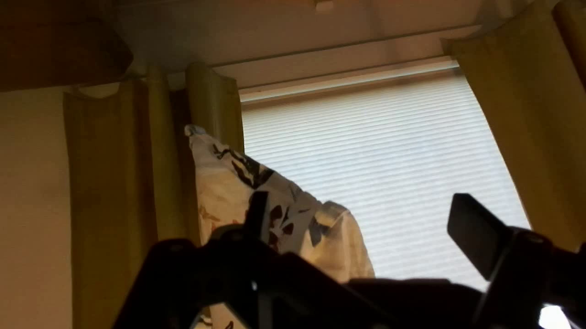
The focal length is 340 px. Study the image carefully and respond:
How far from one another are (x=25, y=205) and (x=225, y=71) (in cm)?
82.7

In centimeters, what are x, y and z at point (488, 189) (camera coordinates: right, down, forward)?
(65.6, 8.0, 114.0)

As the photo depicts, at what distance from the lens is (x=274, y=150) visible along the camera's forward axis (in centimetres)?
120.0

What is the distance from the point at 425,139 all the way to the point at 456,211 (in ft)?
3.727

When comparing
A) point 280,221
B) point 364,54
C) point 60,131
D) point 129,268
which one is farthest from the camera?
point 364,54

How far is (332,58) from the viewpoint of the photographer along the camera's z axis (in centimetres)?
137.0

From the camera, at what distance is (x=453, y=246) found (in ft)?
3.546

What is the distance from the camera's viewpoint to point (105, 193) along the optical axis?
1071mm

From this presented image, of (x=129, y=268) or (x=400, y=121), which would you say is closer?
(x=129, y=268)

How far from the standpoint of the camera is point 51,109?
3.946 ft

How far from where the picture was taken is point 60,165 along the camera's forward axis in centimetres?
113.5

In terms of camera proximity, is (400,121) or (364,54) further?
(364,54)

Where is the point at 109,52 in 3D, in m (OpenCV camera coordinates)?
(-0.593, -0.364, 1.074)

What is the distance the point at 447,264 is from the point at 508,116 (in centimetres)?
56.0

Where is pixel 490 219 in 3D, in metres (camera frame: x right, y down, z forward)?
(0.075, 0.021, 0.129)

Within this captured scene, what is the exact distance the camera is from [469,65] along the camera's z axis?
127.6 centimetres

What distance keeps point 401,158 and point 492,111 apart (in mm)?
369

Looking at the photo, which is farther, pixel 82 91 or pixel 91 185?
pixel 82 91

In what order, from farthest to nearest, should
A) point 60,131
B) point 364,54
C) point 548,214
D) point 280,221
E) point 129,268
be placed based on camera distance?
point 364,54
point 60,131
point 548,214
point 129,268
point 280,221

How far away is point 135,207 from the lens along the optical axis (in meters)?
0.980

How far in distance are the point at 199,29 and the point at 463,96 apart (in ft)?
3.623

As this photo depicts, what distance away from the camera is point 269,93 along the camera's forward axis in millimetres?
1270

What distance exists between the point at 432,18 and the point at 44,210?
165.9 centimetres
